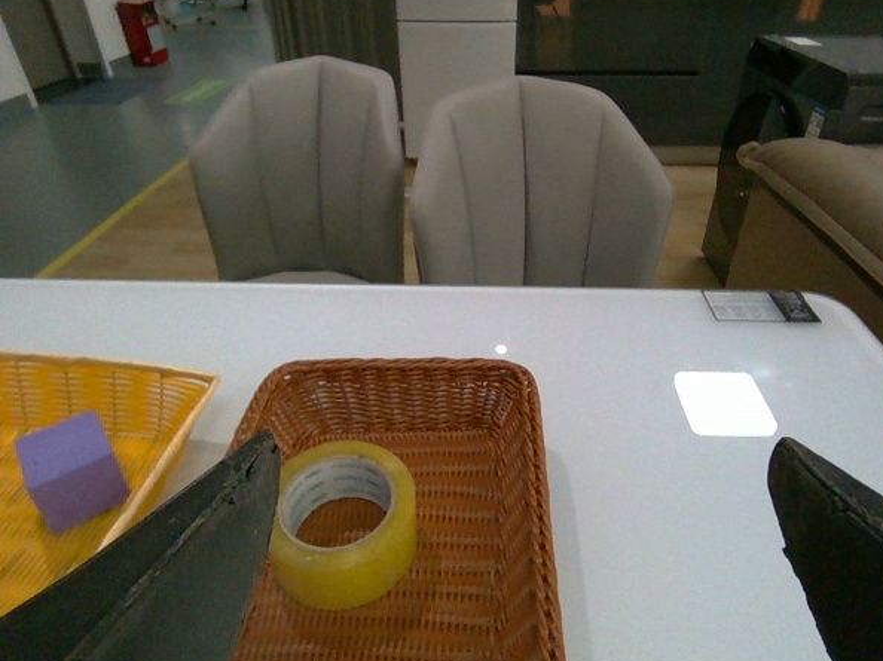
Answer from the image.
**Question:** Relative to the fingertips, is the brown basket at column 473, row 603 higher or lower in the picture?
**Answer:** lower

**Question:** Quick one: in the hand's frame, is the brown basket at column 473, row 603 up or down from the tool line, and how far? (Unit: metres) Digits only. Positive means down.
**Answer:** 0.314

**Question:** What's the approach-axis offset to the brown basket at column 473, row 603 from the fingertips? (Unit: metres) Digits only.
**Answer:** 0.186

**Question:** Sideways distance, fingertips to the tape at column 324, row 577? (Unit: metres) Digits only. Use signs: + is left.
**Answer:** 0.108

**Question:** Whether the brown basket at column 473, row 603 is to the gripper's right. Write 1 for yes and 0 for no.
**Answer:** 0

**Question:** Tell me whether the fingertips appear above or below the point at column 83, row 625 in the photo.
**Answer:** above

